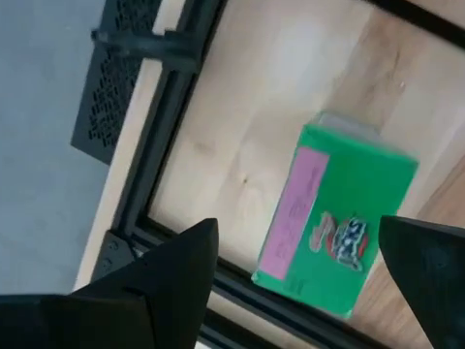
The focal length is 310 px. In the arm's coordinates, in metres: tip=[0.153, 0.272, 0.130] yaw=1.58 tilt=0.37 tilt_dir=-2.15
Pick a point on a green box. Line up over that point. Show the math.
Green box: at (337, 215)
Spot straight below the gripper: (313, 210)
Error right in the picture ≈ 0.011 m
Error up in the picture ≈ -0.002 m
Picture right, in the arm's axes = (cos(yaw), sin(yaw)) = (cos(1.58), sin(1.58)) = (-0.009, 1.000)
Picture up, in the arm's axes = (-sin(yaw), cos(yaw)) = (-1.000, -0.009)
Move = error right × picture right + error up × picture up = 0.011 × (-0.009, 1.000) + (-0.002) × (-1.000, -0.009) = (0.002, 0.011) m
New position = tip + move = (0.153, 0.272) + (0.002, 0.011) = (0.155, 0.283) m
Length of the move = √(0.002² + 0.011²) = 0.011 m
Lined up before moving (within 0.02 m)? 0.011 < 0.02, so yes
